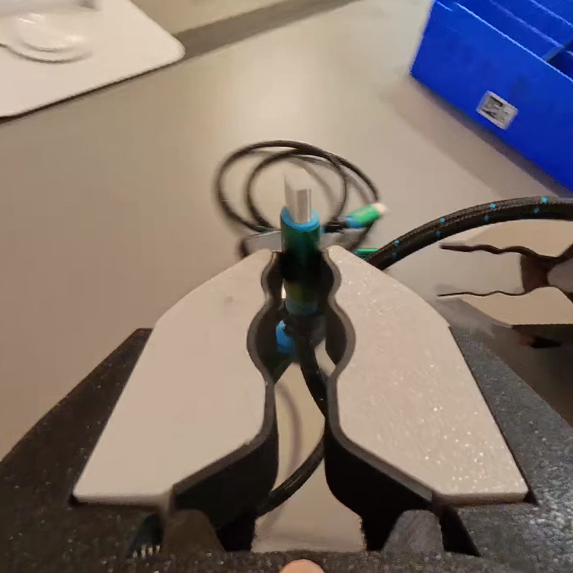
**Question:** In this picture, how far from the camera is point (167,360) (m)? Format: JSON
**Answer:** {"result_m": 0.087}

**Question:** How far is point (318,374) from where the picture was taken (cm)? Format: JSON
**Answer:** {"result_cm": 16.0}

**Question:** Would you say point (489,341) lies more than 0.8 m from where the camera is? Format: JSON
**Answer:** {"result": false}

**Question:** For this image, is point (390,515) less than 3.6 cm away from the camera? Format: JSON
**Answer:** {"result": false}

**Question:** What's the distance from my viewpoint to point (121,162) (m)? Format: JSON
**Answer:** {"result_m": 0.408}

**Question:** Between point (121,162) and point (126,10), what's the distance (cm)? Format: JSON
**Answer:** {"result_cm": 24.0}

